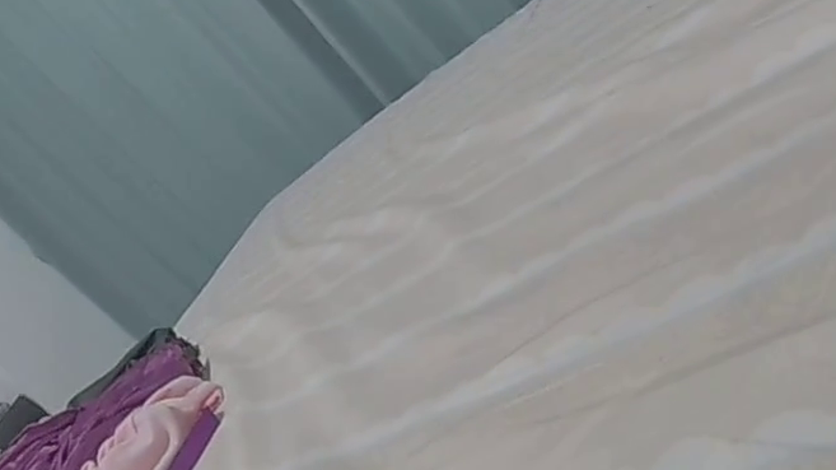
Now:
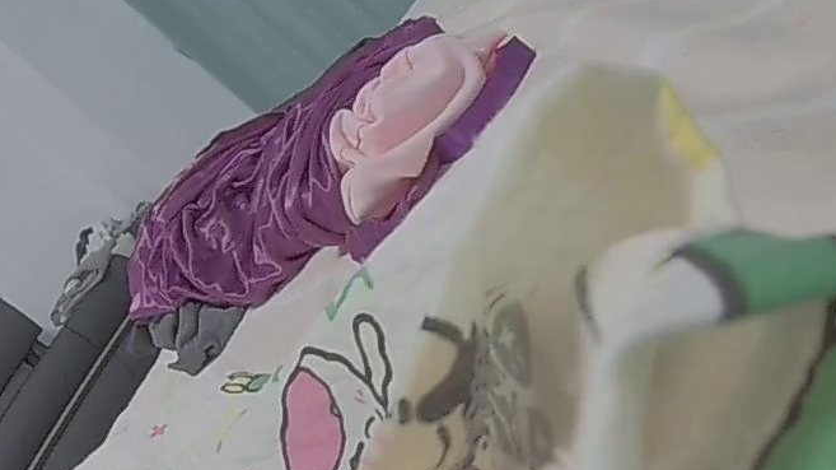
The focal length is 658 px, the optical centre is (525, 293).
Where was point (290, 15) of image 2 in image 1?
[138, 230]
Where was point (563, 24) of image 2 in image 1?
[237, 403]
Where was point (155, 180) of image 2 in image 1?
[10, 384]
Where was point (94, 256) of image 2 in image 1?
out of view
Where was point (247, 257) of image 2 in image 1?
out of view
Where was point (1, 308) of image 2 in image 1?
out of view
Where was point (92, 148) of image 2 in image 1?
out of view
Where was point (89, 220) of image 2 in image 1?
out of view
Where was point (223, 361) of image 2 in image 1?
out of view
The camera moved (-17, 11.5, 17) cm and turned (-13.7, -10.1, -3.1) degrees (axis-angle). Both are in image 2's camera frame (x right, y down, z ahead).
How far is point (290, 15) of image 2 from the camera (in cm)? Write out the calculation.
In image 1: (138, 230)
Lens distortion: too large to triangulate
Depth ≈ 199.6 cm
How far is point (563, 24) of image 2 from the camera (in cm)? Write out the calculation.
In image 1: (237, 403)
Lens distortion: too large to triangulate
Depth ≈ 39.1 cm
